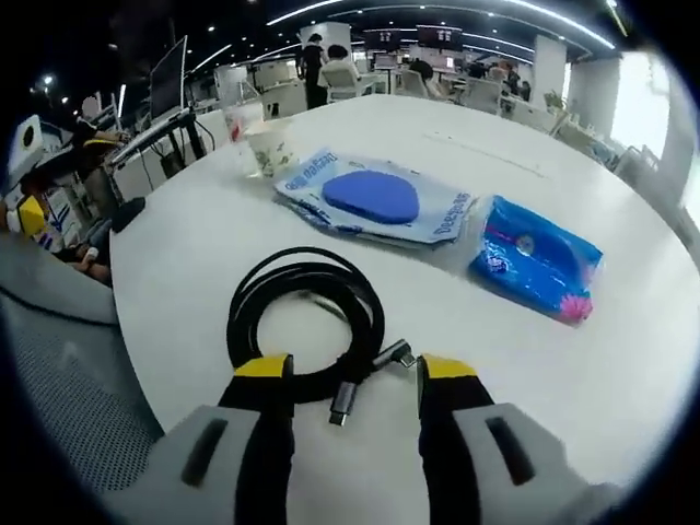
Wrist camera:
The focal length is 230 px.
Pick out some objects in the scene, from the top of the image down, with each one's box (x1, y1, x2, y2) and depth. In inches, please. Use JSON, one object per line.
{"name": "white office chair", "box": [320, 65, 374, 103], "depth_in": 90.3}
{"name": "white office chair", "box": [399, 70, 430, 98], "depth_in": 71.9}
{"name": "white office chair", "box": [457, 78, 502, 116], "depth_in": 80.6}
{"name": "paper cup", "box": [244, 120, 299, 178], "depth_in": 9.5}
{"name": "light blue wipes package", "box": [275, 149, 472, 247], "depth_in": 8.9}
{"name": "coiled black cable", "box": [226, 247, 385, 404], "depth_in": 6.4}

